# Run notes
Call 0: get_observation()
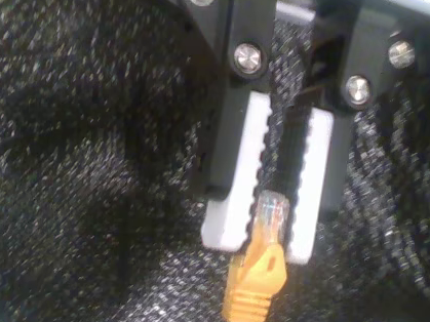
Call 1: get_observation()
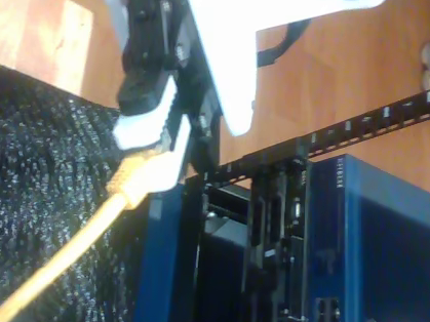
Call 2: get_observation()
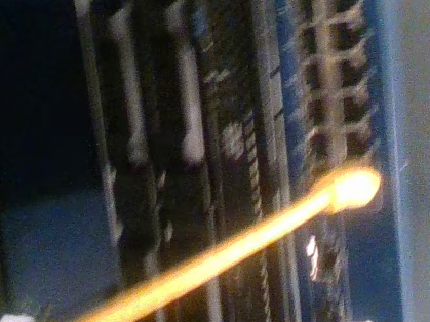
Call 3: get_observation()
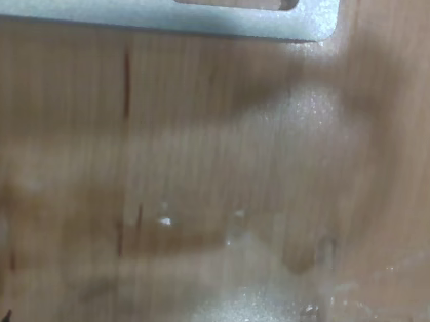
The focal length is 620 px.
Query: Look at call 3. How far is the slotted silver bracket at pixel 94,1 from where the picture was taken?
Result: The depth is 15.3 cm.
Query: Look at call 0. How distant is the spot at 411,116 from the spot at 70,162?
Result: I get 28.8 cm.
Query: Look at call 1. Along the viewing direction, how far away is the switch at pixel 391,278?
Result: About 62.2 cm.
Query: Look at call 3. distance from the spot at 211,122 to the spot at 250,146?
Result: Estimated: 1.2 cm.
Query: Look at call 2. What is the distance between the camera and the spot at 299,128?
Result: 24.9 cm.
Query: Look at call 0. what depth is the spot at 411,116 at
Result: Roughly 54.0 cm.
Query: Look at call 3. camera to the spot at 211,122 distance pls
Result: The depth is 16.5 cm.
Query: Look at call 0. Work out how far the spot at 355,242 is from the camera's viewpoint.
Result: The spot at 355,242 sits about 51.8 cm away.
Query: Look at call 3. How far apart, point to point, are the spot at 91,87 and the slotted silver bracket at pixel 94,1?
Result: Around 2.1 cm.
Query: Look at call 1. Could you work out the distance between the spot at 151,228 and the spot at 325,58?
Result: About 180.7 cm, straight-line.
